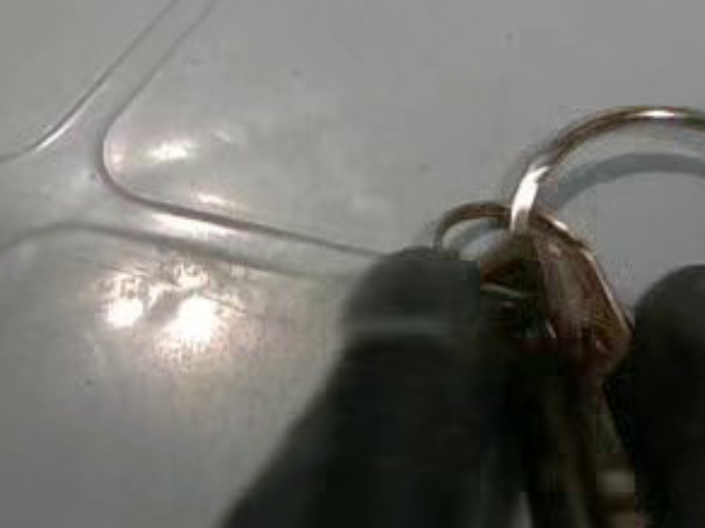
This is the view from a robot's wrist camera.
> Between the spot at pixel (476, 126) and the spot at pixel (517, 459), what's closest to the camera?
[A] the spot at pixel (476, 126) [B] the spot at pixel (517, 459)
B
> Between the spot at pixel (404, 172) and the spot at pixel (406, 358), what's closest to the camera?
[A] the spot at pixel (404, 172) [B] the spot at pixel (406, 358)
B
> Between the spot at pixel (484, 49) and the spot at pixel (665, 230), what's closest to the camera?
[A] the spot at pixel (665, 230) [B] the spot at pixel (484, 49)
A
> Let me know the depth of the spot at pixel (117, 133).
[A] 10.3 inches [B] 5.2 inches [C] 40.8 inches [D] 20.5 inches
B
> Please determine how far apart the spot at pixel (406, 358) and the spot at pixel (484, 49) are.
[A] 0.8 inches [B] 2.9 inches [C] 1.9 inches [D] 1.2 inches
B
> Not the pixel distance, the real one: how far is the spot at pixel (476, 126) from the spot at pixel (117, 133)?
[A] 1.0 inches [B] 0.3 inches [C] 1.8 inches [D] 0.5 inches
C
